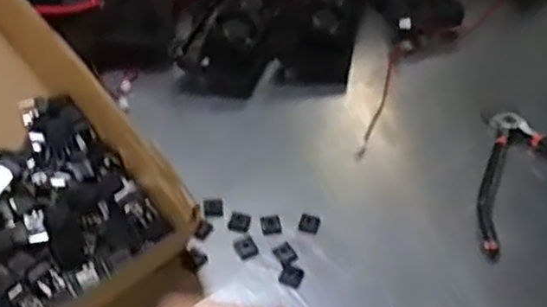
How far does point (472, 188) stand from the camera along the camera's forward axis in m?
0.48

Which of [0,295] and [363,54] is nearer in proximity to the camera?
[0,295]

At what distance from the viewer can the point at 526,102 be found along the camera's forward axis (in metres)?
0.75

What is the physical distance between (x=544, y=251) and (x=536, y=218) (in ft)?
0.09

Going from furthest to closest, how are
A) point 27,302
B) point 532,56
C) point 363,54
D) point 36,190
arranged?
1. point 532,56
2. point 363,54
3. point 36,190
4. point 27,302

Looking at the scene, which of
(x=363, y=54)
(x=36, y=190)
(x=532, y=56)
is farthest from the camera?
(x=532, y=56)

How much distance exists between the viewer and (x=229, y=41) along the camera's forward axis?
0.57 meters

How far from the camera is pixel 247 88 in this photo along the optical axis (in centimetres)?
56.5

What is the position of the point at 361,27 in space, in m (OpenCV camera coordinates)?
(0.079, -0.114, 0.617)

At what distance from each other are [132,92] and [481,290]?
0.993ft

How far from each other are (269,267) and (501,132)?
0.21m

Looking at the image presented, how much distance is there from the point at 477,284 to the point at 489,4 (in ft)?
1.31

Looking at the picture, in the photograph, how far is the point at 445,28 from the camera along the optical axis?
2.070 ft

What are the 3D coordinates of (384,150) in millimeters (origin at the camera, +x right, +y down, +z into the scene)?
(84, -2, 513)

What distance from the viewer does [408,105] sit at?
556 millimetres

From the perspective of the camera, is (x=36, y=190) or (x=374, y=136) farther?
(x=374, y=136)

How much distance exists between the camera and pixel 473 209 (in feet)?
1.54

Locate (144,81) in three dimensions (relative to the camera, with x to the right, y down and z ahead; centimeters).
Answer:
(-10.4, -5.8, 55.0)

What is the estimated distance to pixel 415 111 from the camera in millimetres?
553

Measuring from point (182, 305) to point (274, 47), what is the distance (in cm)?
34.2

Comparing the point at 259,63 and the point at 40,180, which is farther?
the point at 259,63

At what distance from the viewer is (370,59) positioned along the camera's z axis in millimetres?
595

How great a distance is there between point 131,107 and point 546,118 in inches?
18.18
